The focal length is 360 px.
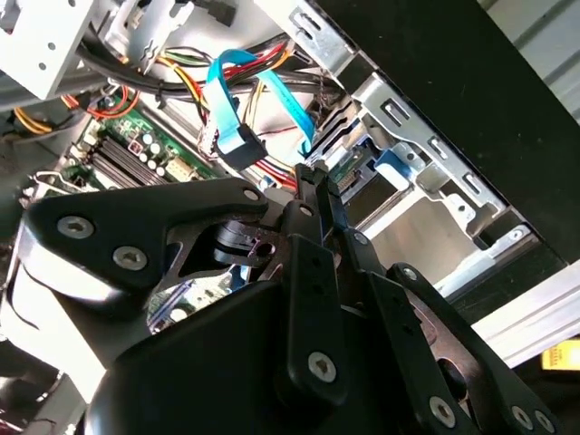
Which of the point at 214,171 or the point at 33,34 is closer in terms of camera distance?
the point at 33,34

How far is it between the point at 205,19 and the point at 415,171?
0.702 feet

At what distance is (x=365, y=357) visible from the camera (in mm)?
80

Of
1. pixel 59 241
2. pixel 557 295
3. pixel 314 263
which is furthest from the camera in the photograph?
pixel 557 295

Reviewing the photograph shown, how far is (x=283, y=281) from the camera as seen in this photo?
8.8 centimetres

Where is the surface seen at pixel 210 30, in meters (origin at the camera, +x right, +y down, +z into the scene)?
(-0.061, -0.145, 0.278)

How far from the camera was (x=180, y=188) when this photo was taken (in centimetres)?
9.8

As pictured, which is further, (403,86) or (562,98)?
(562,98)

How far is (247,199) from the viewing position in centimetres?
10.9

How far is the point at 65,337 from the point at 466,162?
14.4 cm

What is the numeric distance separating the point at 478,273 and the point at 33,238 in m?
0.17

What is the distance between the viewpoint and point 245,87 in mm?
231

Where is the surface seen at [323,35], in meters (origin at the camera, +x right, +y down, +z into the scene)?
(0.012, -0.064, 0.127)

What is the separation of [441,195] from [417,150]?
1.04 inches

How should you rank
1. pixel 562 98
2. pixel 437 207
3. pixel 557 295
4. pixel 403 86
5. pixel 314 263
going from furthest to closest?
pixel 557 295
pixel 562 98
pixel 437 207
pixel 403 86
pixel 314 263

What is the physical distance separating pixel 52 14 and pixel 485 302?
22.1 centimetres

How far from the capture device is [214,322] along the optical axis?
0.232 ft

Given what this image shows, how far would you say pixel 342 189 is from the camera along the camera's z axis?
0.17m

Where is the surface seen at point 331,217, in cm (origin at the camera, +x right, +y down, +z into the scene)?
(1.6, 0.0, 13.5)

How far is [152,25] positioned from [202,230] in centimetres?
19.5

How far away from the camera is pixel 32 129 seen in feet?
0.88

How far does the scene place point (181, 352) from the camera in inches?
2.44

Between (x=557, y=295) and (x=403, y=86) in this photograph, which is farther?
(x=557, y=295)
